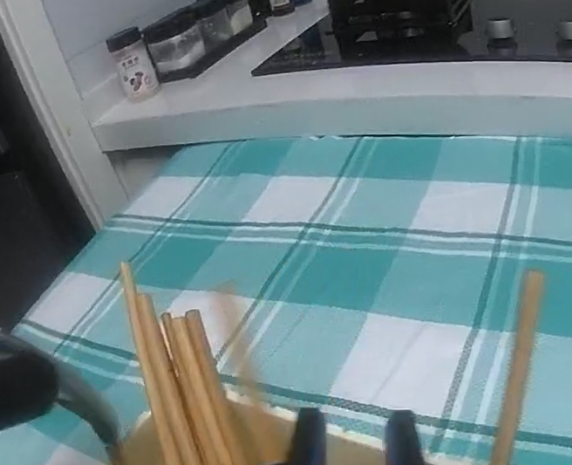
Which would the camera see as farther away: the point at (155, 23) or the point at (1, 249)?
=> The point at (1, 249).
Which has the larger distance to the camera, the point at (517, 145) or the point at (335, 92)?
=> The point at (335, 92).
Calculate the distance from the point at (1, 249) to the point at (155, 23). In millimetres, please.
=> 652 mm.
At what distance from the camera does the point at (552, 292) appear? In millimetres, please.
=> 342 mm.
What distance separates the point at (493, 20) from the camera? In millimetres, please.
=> 579 mm.
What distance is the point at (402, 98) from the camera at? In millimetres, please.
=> 542 mm.
